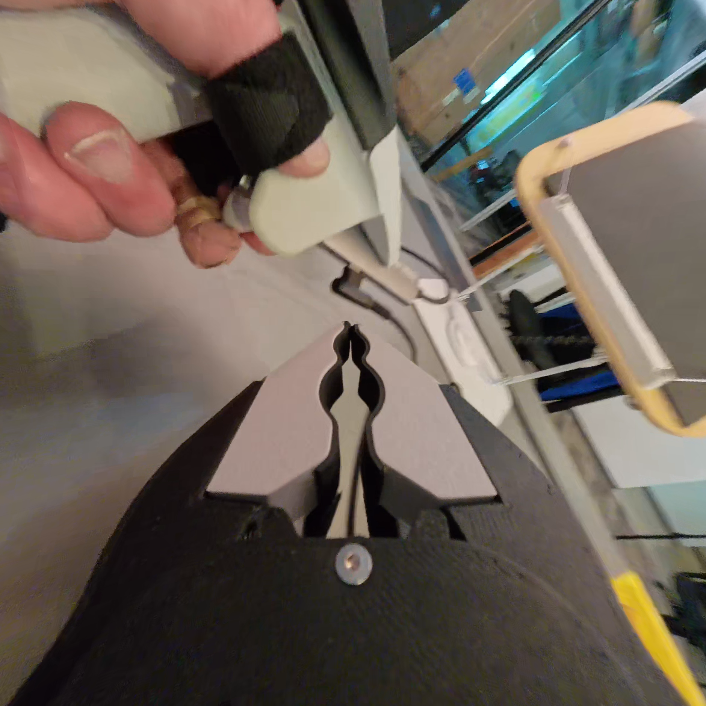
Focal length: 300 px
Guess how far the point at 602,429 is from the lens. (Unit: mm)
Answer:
3835 millimetres.
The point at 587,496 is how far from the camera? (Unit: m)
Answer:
0.572 metres.
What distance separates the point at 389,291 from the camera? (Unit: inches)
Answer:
6.2 inches.
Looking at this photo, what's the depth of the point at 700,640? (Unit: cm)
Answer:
167.3 centimetres.
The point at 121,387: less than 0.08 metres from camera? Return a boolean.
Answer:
False
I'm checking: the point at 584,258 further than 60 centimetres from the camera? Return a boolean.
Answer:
False
